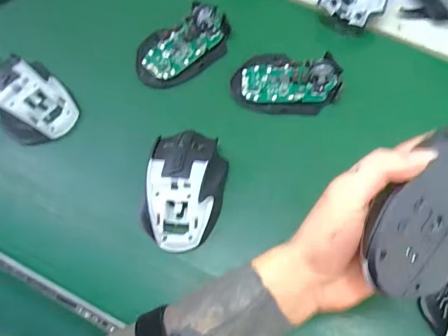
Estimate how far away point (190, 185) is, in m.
0.36
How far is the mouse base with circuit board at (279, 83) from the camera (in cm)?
42.4
